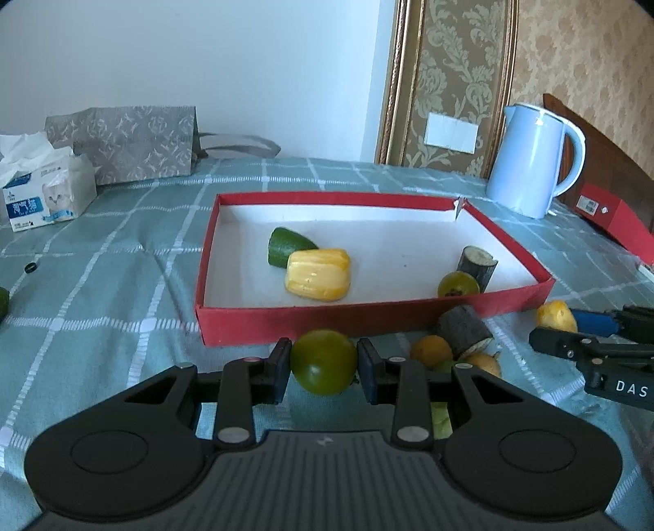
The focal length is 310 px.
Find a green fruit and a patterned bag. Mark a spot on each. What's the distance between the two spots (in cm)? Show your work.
Green fruit: at (323, 356), depth ≈ 13.3 cm
Patterned bag: at (128, 142), depth ≈ 38.8 cm
Gap in the image plane ≈ 40.2 cm
Depth gap = 38.8 - 13.3 = 25.5 cm
Distance = √(gap in the image plane² + depth gap²) = √(40.2² + 25.5²) = 47.6 cm
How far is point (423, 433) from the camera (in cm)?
6.0
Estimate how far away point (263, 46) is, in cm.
59.5
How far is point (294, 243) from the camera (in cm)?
24.9
